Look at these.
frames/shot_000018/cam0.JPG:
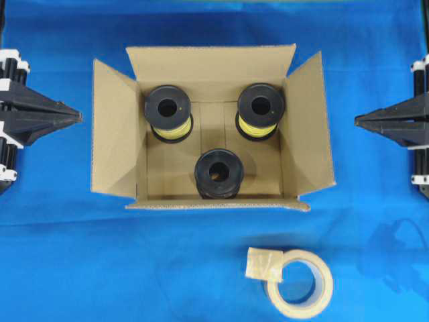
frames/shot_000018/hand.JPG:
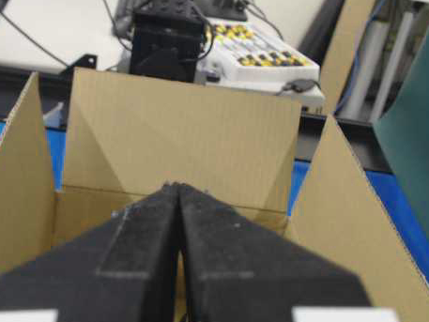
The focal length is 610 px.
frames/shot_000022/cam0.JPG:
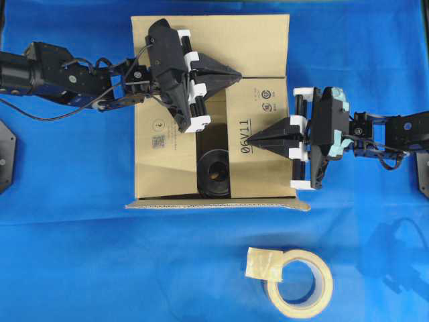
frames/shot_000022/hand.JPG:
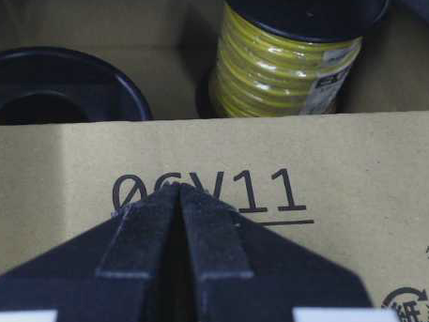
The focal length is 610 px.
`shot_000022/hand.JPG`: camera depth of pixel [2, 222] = 5.5 inches
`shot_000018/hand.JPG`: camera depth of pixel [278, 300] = 3.4 inches
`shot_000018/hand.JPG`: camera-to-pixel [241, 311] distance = 3.4 inches
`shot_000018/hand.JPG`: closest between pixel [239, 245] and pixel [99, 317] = pixel [99, 317]
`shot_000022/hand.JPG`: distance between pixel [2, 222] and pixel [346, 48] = 7.4 inches
